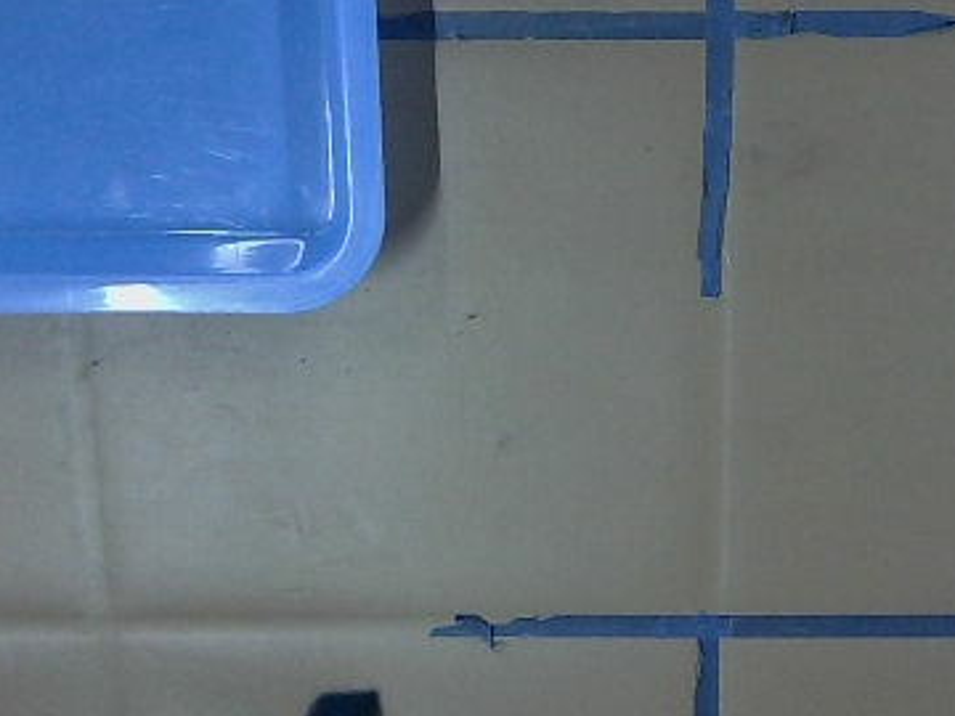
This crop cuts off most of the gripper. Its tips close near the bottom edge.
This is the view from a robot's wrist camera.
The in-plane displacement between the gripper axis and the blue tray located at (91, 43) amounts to 22.1 cm left and 10.8 cm up.
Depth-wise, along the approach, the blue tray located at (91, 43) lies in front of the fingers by 30.4 cm.
